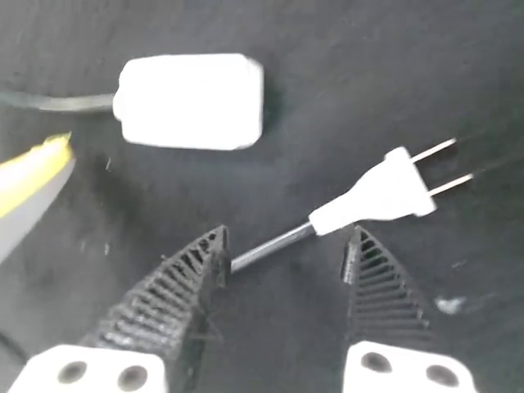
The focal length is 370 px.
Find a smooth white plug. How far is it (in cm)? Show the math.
Pixel: (391, 191)
Edges: (315, 231), (420, 177)
Span in pixels = √((420 - 315)² + (231 - 177)²) = 118 px
True span ≈ 4.1 cm
Depth = focal length · true span / span in pixels = 370 · 4.1 / 118 = 12.9 cm
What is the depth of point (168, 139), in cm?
13.2
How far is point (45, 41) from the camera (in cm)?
16.0
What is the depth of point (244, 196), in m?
0.15
